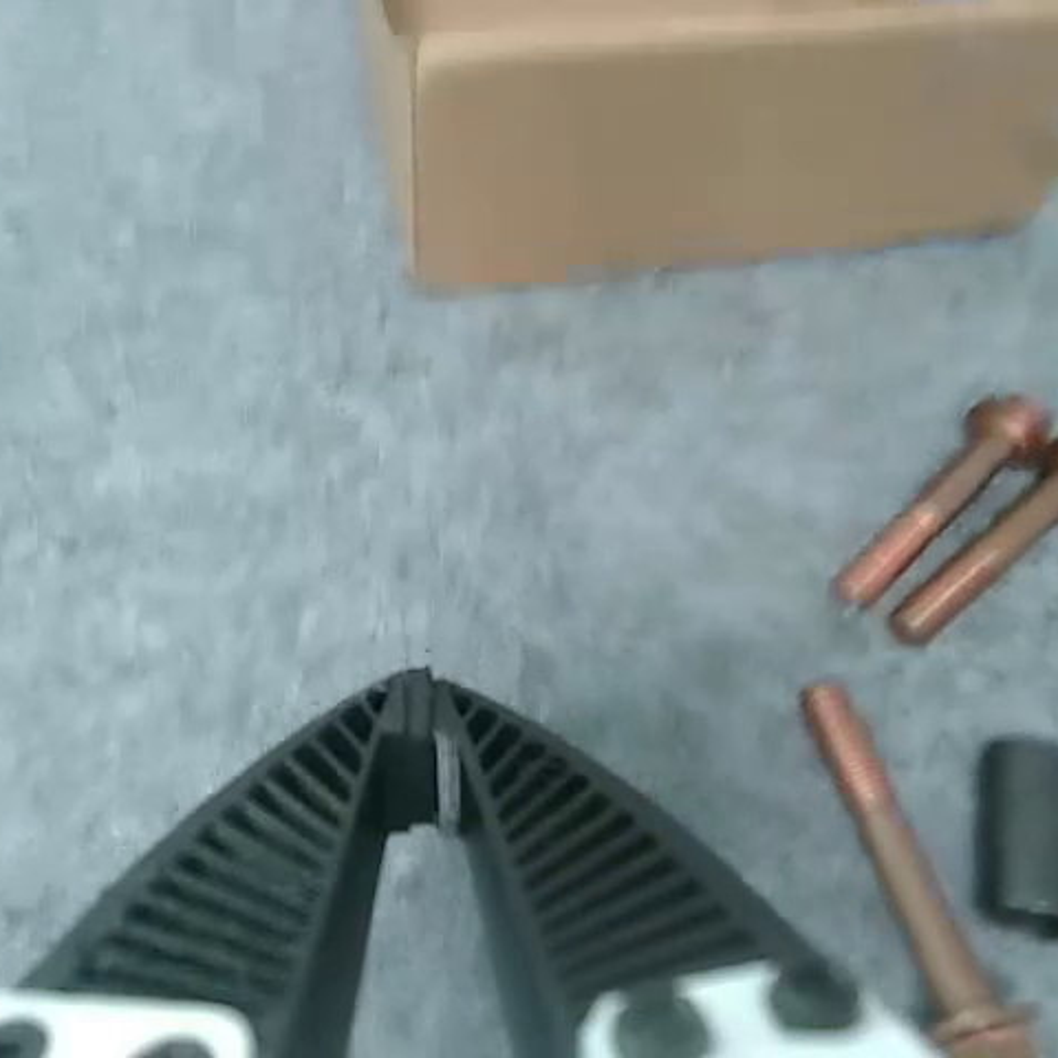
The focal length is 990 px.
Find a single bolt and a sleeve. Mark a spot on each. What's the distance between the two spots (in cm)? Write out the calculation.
Single bolt: at (891, 865), depth ~ 18.9 cm
Sleeve: at (1032, 834), depth ~ 18.7 cm
Offset across the image ~ 2.6 cm
Depth offset = 18.9 - 18.7 = 0.2 cm
Straight-line distance = sqrt(offset across the image**2 + depth offset**2) = sqrt(2.6**2 + 0.2**2) = 2.6 cm
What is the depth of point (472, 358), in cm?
26.3
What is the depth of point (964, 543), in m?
0.239
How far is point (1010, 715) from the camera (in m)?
0.216
